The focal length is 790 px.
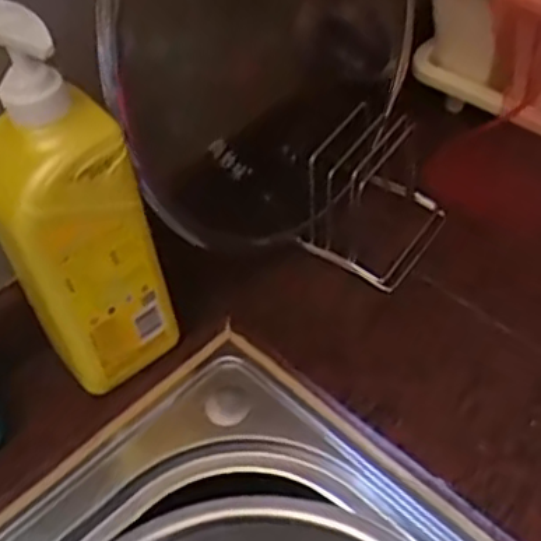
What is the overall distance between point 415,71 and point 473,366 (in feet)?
1.00

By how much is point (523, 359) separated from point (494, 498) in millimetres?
111

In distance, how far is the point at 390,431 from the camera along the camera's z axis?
55.5 cm

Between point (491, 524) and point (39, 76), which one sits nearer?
point (39, 76)

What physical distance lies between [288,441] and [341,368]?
0.07 metres

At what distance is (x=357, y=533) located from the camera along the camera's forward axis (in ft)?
1.76

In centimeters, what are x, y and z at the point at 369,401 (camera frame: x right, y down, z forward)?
(7.2, 9.6, 56.9)

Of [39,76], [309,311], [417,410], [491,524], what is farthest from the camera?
[309,311]

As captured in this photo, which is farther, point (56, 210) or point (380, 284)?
point (380, 284)

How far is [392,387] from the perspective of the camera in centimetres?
57.2

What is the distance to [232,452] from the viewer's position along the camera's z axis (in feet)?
1.89

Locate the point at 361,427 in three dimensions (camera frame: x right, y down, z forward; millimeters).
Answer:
(65, 112, 560)

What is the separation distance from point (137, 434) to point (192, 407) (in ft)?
0.15

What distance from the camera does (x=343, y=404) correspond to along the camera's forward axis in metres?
0.57

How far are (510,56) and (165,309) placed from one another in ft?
1.17

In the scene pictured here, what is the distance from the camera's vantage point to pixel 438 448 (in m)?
0.54

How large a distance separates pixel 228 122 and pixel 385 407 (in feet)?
1.00

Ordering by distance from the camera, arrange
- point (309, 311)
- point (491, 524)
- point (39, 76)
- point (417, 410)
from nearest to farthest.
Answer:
1. point (39, 76)
2. point (491, 524)
3. point (417, 410)
4. point (309, 311)

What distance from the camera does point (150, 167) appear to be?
829 millimetres

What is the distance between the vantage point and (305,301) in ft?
2.06

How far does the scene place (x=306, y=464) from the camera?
563 mm

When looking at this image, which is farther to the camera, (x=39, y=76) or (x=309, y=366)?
(x=309, y=366)

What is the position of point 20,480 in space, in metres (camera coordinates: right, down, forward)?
(-0.182, 0.152, 0.563)
